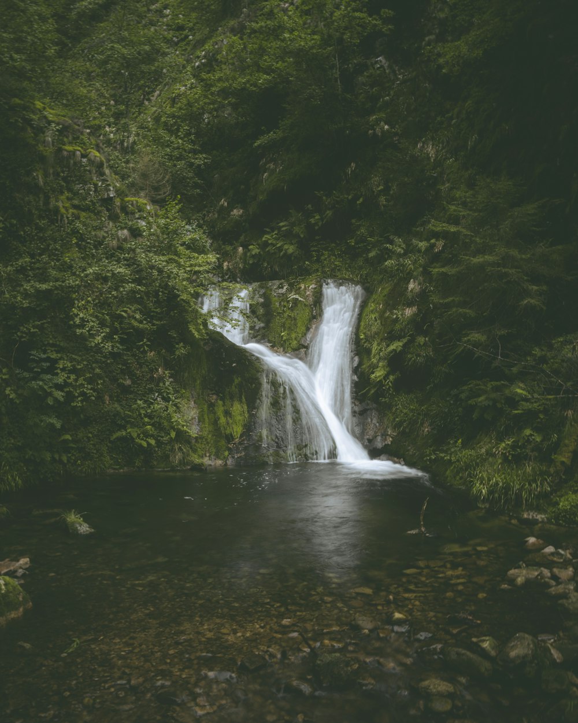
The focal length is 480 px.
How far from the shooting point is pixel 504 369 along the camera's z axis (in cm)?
887

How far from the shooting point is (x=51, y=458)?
9969 millimetres

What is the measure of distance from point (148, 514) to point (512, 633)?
571cm

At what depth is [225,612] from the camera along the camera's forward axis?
4836 mm

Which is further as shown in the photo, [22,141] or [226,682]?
[22,141]

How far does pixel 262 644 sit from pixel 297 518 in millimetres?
3634

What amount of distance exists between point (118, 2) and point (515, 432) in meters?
33.3

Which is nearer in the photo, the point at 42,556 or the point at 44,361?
the point at 42,556

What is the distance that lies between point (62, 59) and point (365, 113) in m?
12.2

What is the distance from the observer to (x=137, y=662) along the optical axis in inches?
158

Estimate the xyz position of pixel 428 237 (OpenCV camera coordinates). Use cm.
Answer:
(419, -373, 1456)

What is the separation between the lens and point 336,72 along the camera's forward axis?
19969 mm

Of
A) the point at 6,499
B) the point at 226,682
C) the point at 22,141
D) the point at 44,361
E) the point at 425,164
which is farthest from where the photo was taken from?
the point at 425,164

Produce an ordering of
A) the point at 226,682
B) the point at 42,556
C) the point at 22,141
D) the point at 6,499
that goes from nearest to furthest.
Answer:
the point at 226,682 < the point at 42,556 < the point at 6,499 < the point at 22,141

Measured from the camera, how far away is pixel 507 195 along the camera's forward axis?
9.44 meters

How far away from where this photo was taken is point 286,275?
19.0 meters

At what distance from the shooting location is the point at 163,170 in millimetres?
22109

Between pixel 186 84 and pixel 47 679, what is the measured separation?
28503mm

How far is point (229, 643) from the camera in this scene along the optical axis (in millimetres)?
4285

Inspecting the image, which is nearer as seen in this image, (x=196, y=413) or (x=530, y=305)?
(x=530, y=305)

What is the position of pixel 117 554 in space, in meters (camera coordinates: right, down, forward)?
(-2.25, 2.54, 6.35)

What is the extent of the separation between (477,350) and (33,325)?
8.87m

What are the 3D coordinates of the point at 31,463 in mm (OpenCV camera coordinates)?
(-5135, 2023, 9641)
